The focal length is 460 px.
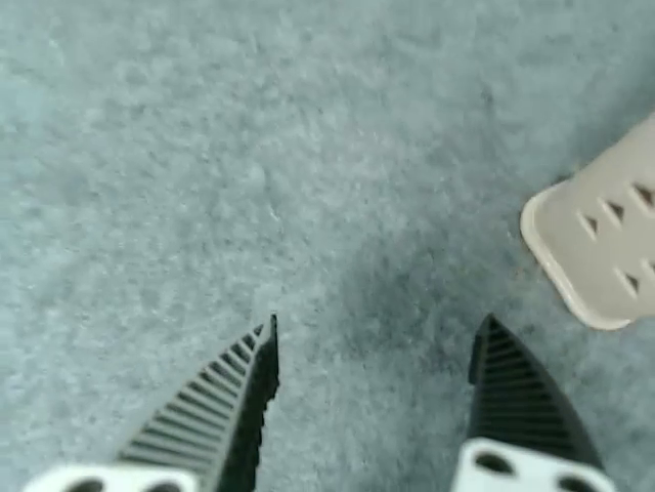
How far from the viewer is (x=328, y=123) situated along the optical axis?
22.8 cm

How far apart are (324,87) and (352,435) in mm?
165

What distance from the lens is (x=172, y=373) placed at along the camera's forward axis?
0.208m

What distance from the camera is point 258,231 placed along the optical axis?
22.1 cm

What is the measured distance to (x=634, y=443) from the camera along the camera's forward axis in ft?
0.654

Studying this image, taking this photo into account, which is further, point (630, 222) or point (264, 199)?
point (264, 199)

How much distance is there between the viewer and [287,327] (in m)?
0.211

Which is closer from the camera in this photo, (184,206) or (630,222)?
(630,222)

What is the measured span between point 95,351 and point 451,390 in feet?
0.528

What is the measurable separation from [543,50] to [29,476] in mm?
312

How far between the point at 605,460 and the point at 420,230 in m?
0.126

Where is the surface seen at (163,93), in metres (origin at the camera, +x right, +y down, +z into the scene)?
(-0.080, -0.076, 0.232)

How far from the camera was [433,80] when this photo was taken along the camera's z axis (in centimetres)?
23.0

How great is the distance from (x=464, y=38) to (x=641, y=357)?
0.172 meters

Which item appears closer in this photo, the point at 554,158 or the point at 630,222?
the point at 630,222

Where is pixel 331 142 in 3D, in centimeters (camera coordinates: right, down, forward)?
(0.4, -5.0, 22.6)

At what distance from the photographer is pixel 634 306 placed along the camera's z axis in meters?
0.178

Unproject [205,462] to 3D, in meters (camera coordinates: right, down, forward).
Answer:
(-0.020, 0.036, 0.077)

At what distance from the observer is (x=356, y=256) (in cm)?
21.6

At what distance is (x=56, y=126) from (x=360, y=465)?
0.216 meters

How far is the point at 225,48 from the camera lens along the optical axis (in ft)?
0.775
